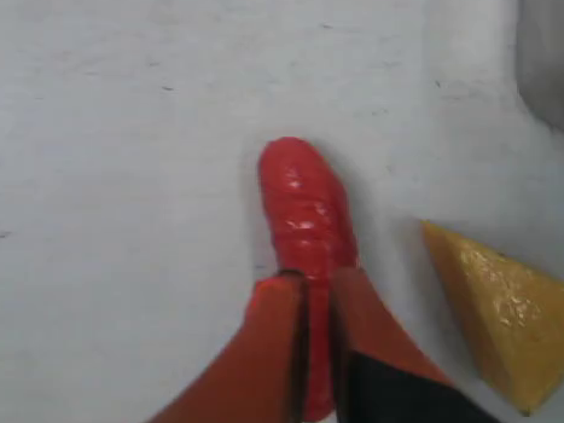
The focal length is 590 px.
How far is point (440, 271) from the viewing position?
226mm

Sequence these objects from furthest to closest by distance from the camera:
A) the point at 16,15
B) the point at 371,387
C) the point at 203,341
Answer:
the point at 203,341
the point at 16,15
the point at 371,387

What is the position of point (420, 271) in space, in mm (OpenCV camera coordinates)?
(54, 23, 231)

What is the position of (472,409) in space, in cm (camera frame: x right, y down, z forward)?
(2.3, 2.3, 7.3)

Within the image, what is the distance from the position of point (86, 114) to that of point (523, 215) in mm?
170

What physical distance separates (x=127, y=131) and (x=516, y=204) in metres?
0.152

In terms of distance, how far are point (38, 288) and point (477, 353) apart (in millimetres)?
157

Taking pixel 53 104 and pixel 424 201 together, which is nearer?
pixel 53 104

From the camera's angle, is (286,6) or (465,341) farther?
(465,341)

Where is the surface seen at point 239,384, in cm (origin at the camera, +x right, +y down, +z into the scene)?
(-0.5, 2.2, 7.9)

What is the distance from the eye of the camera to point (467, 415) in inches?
2.80

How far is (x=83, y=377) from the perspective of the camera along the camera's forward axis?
0.213 metres

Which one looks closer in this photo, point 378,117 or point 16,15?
point 16,15

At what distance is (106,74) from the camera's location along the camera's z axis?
202mm

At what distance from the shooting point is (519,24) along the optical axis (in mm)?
221

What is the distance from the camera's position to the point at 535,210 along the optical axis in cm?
23.8

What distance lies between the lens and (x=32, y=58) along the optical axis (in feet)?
0.648

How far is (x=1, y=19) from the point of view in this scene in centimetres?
19.4

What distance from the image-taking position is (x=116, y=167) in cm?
20.6

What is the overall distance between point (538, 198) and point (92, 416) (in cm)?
18.5

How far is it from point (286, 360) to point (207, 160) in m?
0.133

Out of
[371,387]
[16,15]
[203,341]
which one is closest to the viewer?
[371,387]

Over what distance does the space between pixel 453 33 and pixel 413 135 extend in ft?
0.141
